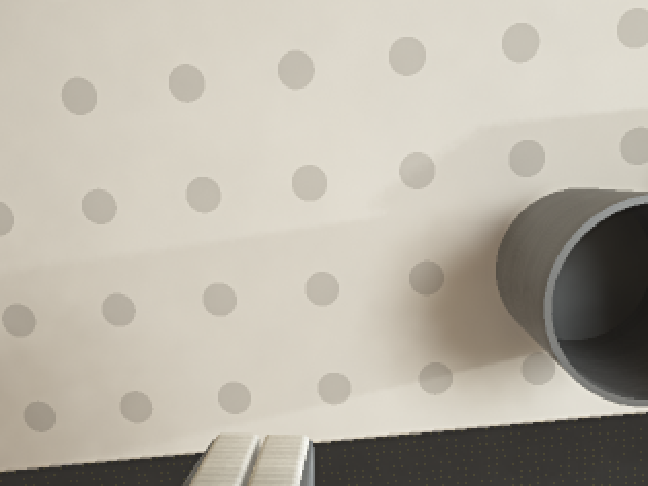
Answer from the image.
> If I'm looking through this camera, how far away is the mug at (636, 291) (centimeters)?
The depth is 34.1 centimeters.
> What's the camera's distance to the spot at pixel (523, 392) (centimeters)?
I'd estimate 35.5 centimeters.
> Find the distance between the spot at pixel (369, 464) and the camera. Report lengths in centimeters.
Estimated at 112.4 centimeters.
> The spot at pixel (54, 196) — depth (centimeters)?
Depth: 36.3 centimeters.
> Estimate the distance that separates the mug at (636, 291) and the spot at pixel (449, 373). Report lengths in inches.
Estimated: 4.3 inches.
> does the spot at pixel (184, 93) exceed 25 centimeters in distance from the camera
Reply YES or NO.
YES
